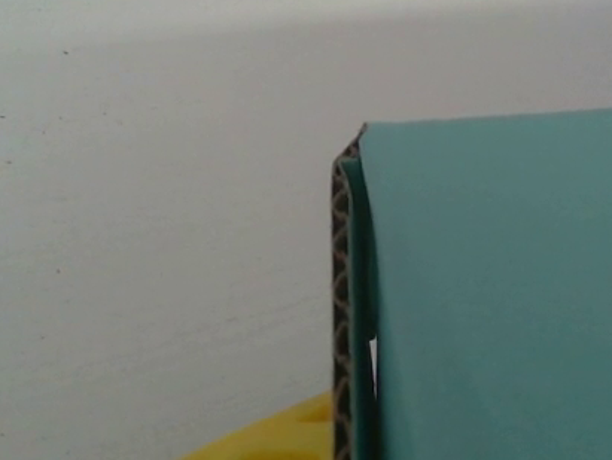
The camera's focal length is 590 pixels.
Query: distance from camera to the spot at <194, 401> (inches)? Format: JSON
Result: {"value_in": 6.2}
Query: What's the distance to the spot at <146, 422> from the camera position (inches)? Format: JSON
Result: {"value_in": 6.1}
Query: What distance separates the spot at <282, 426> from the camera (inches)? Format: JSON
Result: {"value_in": 3.1}
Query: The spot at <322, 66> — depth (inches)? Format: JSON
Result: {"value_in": 7.8}
